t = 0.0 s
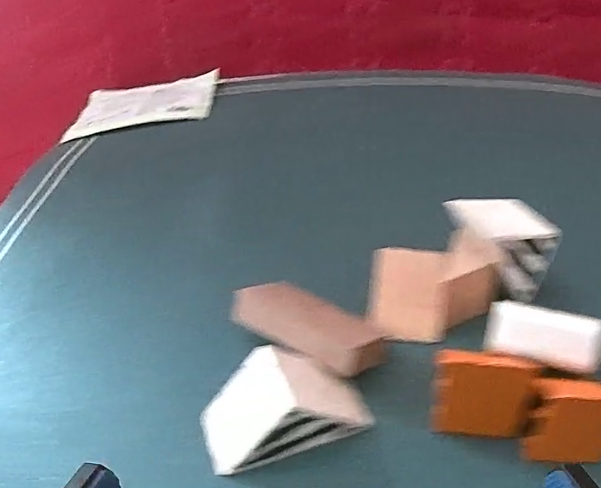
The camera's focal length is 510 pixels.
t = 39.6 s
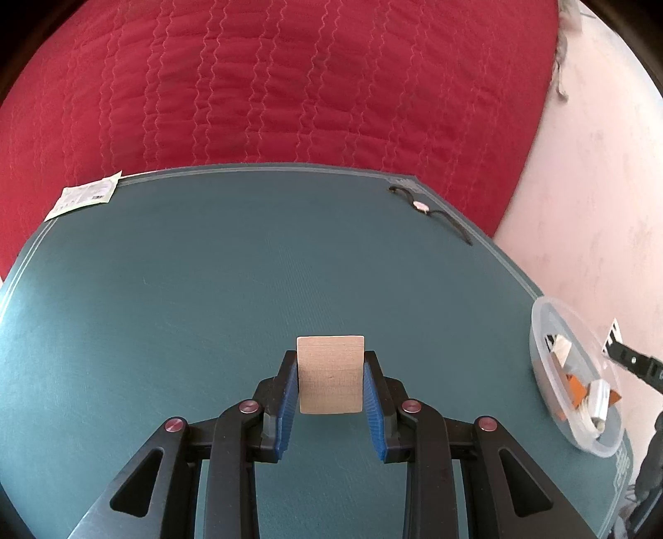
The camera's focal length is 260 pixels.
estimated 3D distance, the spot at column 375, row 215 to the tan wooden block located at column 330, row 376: 0.282 meters.
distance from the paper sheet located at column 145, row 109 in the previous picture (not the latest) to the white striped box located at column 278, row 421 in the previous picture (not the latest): 0.387 meters.
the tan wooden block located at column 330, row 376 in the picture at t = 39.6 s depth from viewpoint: 0.112 meters.
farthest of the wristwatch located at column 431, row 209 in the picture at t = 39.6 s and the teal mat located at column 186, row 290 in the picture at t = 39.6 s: The wristwatch.
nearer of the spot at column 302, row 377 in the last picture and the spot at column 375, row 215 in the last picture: The spot at column 302, row 377 in the last picture.
